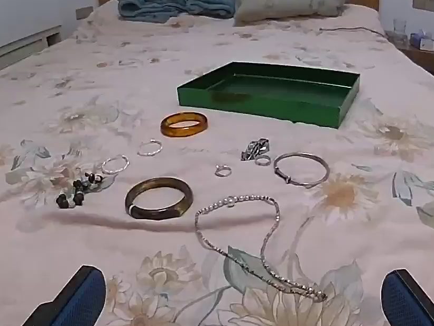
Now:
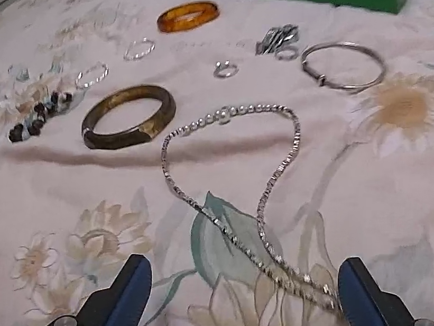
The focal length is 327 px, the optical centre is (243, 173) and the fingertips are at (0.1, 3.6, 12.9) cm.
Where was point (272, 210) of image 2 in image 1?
[269, 253]
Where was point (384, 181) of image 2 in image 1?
[330, 237]
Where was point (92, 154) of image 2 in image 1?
[141, 222]
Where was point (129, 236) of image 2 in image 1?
[184, 271]
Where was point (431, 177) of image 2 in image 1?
[357, 233]
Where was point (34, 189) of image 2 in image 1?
[89, 243]
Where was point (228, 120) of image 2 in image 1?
[233, 205]
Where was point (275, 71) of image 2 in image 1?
[257, 173]
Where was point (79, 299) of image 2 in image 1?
[154, 309]
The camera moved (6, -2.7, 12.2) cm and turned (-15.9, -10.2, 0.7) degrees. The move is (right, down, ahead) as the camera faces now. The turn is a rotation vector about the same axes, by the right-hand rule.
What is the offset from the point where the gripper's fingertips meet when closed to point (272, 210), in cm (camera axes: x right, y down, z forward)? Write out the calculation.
Match in image 1: (269, 253)
Lens distortion: small
Corrected for the turn = (269, 253) rotated by (15.9, 10.2, -0.7) degrees = (328, 161)
Disparity in x = 328 − 272 = 56 px
Pixels from centre = 328 − 243 = 85 px
Depth = (focal length × move right − pixels from centre × move ahead) / disparity = (327 × 6 − 85 × 12.2) / 56 = (1962 − 1037) / 56 = 925 / 56 = 16.5 cm
Right of the camera = (x − centre x) × depth / focal length = (272 − 243) × 16.5 / 327 = 1.5 cm
Down from the camera = (y − centre y) × depth / focal length = (210 − 173) × 16.5 / 327 = 1.9 cm
Offset = (right, down, depth) − fingertips = (1.5, 1.9, 16.5) − (0.1, 3.6, 12.9) = (1.4, -1.7, 3.6) cm
Between the fingers? no
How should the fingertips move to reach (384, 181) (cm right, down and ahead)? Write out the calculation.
Match in image 1: (330, 237)
Lens distortion: too large to triangulate
Depth ≈ 15.7 cm
Right of the camera ≈ 7.2 cm
Down from the camera ≈ 0.4 cm
Offset = (right, down, depth) − fingertips = (7.2, 0.4, 15.7) − (0.1, 3.6, 12.9) = (7.1, -3.2, 2.8) cm
Between the fingers? no
